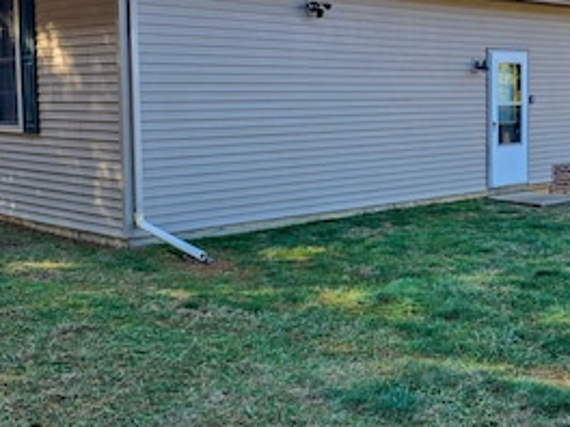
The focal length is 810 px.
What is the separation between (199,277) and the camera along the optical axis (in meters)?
6.72

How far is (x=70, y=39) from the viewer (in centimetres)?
820

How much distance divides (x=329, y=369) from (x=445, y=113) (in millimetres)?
6222

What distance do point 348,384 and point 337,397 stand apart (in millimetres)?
174

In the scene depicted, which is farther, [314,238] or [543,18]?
[543,18]

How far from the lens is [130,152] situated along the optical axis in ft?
25.3

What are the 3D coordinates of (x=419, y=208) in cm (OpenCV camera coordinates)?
(163, -6, 971)

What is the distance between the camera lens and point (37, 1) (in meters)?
8.56

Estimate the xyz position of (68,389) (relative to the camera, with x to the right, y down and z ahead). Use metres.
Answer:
(-1.03, 0.85, 4.28)

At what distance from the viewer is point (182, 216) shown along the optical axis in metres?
8.04

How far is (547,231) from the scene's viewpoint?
813 centimetres

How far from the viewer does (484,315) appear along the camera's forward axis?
17.1ft

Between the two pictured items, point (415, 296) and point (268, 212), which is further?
point (268, 212)

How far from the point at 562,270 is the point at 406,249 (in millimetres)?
1523

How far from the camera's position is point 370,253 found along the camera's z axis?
23.9 feet

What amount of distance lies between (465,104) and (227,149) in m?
3.48

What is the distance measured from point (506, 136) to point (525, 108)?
0.49m

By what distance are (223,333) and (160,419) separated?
52.3 inches

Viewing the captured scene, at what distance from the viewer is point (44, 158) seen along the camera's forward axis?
8884 mm

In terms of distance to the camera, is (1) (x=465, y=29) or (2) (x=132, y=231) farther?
(1) (x=465, y=29)

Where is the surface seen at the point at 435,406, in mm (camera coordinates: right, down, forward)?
(705, 901, 3802)

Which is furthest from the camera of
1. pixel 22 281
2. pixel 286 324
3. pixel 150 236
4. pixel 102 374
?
pixel 150 236

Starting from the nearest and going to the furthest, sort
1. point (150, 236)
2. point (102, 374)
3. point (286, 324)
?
point (102, 374) → point (286, 324) → point (150, 236)
